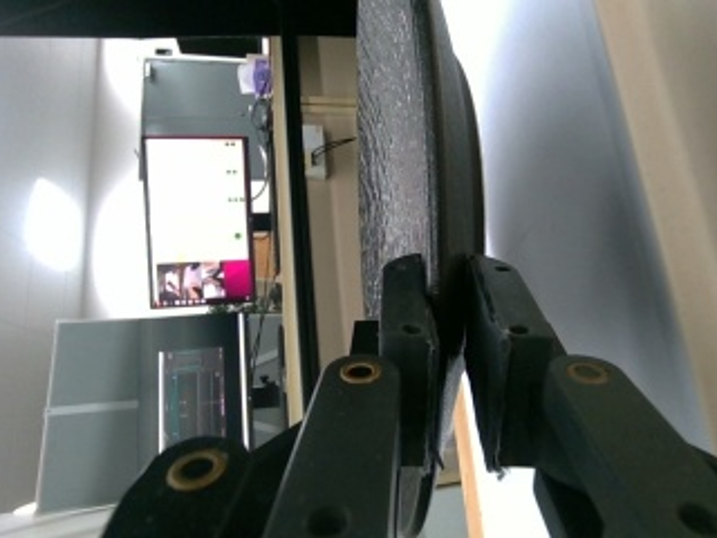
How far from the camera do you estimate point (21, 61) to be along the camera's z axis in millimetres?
2885

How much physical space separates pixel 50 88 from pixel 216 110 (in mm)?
954

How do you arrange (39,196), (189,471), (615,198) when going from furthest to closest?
(39,196), (615,198), (189,471)

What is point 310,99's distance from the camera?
155.7 cm

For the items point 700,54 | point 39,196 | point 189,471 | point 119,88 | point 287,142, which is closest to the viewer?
point 189,471

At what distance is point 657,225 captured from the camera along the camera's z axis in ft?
0.48

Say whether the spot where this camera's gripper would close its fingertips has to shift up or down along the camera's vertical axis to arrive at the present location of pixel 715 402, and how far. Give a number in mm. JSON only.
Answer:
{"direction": "down", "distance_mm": 32}

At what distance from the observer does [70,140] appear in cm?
311.9

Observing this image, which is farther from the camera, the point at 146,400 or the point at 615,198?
the point at 146,400

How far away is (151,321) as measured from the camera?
160.7 cm

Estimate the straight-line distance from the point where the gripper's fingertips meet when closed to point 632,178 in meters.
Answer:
0.11

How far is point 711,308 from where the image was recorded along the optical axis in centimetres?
13.5

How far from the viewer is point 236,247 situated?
5.521ft

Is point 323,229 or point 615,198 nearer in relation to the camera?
point 615,198

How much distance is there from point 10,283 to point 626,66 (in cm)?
319.2

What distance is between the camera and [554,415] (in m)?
0.06

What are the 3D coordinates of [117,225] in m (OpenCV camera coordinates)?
(-1.485, -0.271, 3.110)

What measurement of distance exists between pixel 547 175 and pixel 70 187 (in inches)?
134.94

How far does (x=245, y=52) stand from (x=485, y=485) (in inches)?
77.47

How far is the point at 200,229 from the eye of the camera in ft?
5.45

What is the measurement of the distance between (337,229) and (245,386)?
0.60 m

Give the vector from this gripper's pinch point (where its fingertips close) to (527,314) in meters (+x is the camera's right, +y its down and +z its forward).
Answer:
(0.009, 0.001, -0.033)

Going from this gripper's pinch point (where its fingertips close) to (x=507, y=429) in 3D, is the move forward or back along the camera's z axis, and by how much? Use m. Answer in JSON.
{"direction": "back", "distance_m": 0.036}

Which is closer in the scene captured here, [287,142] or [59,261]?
[287,142]

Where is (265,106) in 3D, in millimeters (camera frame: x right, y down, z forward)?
(-324, -573, 1734)

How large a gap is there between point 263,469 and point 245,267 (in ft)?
5.45

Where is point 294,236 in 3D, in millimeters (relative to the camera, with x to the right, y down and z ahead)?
(-142, -74, 1110)
